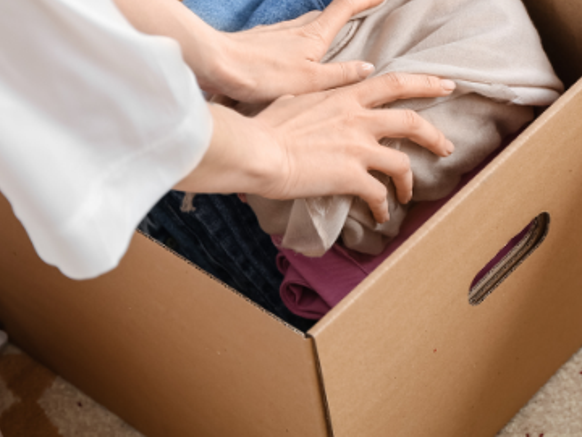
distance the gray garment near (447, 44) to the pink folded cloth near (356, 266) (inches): 6.9
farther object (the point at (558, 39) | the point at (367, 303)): point at (558, 39)
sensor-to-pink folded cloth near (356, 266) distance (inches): 42.4
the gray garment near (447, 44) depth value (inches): 44.1
